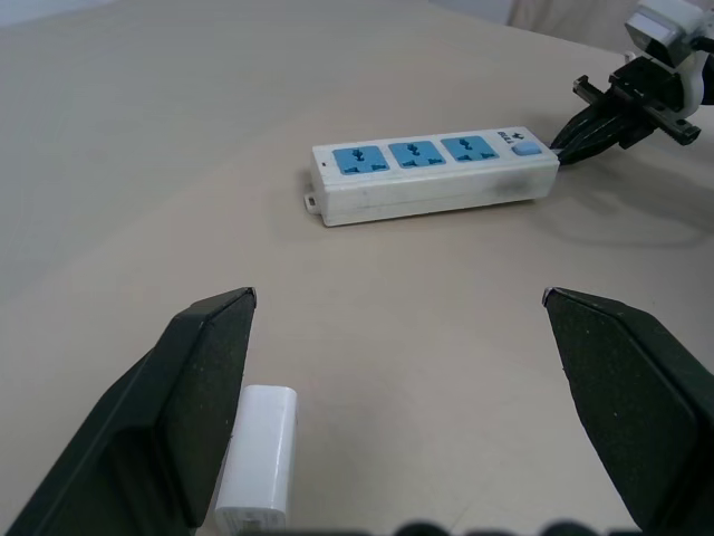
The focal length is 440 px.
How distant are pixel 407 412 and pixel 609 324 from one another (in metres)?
0.140

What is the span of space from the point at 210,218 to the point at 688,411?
0.920 feet

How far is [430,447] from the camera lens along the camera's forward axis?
0.193 meters

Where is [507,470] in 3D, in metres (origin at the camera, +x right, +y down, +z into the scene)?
(0.064, 0.087, 0.187)

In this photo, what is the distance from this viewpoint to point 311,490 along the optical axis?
0.177m

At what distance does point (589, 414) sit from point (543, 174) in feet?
0.856

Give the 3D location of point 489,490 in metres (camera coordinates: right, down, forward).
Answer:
(0.055, 0.092, 0.181)

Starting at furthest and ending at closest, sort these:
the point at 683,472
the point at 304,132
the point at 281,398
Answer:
the point at 304,132 > the point at 281,398 > the point at 683,472

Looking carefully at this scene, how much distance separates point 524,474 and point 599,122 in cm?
29.2

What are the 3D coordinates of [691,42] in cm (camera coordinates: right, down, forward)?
(22.2, -15.1, 28.7)

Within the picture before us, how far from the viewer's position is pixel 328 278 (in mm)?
262

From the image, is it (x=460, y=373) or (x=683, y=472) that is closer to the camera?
(x=683, y=472)

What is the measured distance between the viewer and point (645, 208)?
0.340m

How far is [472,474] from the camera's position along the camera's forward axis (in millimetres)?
186

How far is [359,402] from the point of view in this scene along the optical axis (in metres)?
0.205

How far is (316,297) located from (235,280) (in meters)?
0.048

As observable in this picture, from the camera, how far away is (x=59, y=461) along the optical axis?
5.5 cm

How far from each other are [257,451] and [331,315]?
0.322ft

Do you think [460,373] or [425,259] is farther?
[425,259]

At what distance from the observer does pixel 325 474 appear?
0.596 feet

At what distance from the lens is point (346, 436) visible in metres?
0.194

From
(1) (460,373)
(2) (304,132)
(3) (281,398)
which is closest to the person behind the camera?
(3) (281,398)

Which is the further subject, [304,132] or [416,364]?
[304,132]
